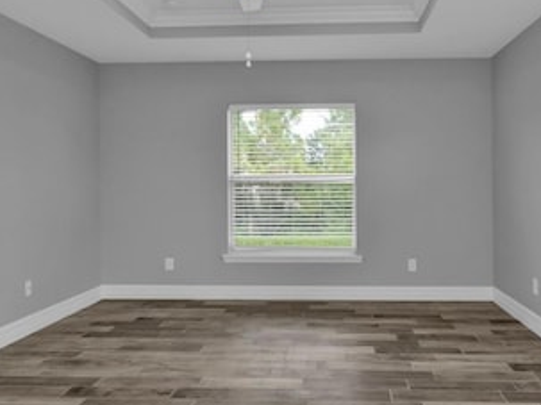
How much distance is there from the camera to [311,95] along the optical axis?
5.57 meters

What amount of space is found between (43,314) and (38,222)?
0.78 meters

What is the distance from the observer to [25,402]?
3073mm

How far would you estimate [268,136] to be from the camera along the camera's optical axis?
5.68 meters

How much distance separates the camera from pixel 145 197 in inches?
228

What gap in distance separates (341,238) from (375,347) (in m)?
1.79

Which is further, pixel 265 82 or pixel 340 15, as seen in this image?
pixel 265 82

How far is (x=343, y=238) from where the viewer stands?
561 cm

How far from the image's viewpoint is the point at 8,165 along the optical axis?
4.29m

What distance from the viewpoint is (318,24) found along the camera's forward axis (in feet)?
15.2

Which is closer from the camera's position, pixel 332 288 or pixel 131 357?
pixel 131 357

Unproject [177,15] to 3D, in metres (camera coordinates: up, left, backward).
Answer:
(1.59, 0.77, -4.70)

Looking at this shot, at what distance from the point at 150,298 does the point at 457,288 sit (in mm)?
3127

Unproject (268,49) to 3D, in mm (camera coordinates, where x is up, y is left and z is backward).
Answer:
(1424, 7, -5106)

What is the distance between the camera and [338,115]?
18.3 ft

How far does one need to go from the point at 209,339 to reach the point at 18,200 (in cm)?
185

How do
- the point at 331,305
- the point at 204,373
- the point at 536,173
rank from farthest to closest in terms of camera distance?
the point at 331,305, the point at 536,173, the point at 204,373

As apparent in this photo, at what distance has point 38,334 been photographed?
14.8 ft

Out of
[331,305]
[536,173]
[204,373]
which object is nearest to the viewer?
[204,373]

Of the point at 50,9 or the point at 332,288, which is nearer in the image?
the point at 50,9

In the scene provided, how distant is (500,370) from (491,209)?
2.37 meters

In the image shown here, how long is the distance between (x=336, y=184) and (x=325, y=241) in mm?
594

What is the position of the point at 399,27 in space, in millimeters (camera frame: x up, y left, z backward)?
(1471, -1086, -4567)
